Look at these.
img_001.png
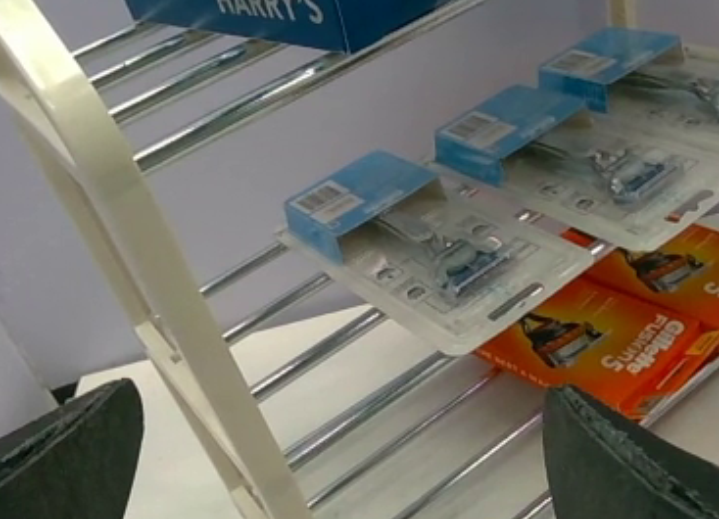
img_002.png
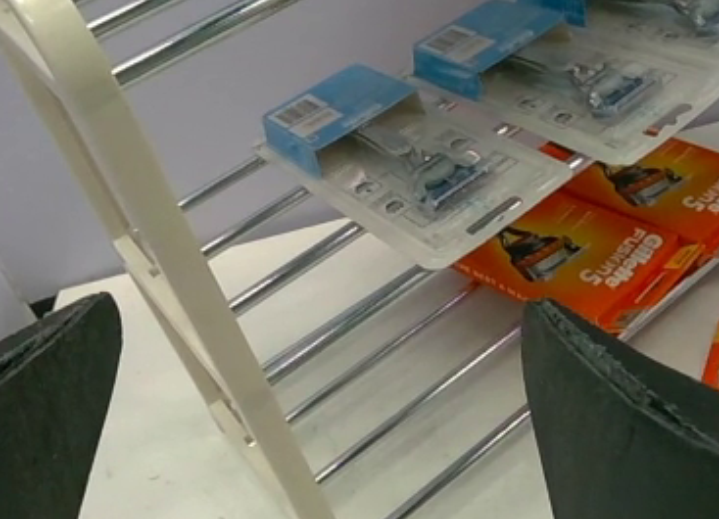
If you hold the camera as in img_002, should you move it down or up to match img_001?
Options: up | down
up
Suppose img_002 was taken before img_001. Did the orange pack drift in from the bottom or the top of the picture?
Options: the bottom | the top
the top
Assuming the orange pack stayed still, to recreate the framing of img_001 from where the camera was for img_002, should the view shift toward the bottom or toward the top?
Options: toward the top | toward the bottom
toward the top
